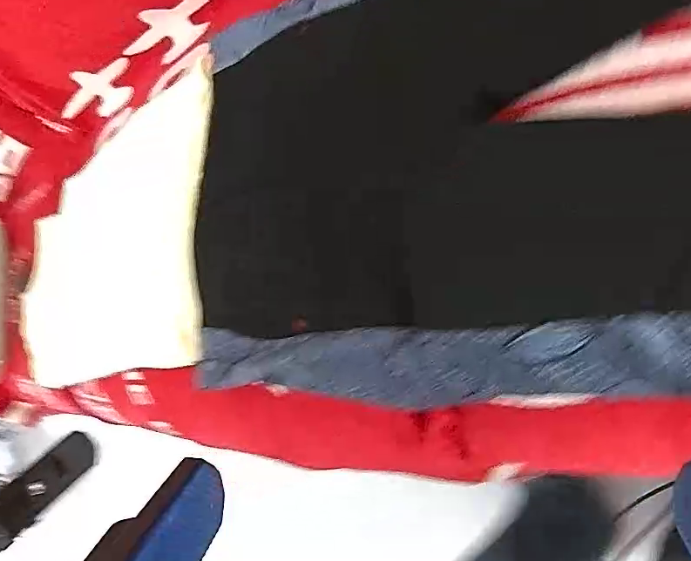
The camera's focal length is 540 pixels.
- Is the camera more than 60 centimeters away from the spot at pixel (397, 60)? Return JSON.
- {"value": false}
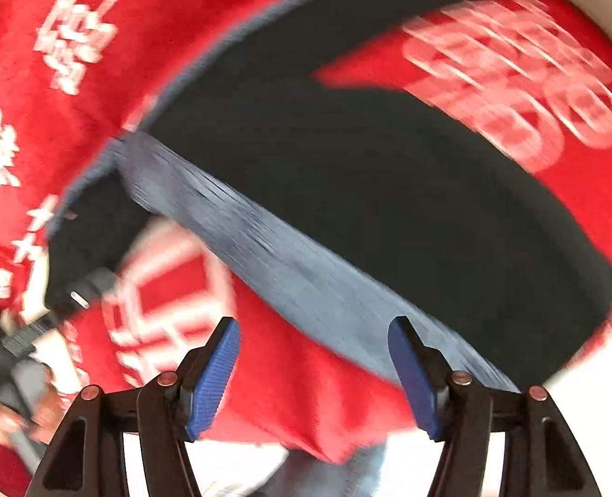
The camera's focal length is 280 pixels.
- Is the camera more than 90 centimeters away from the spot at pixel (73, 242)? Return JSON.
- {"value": false}
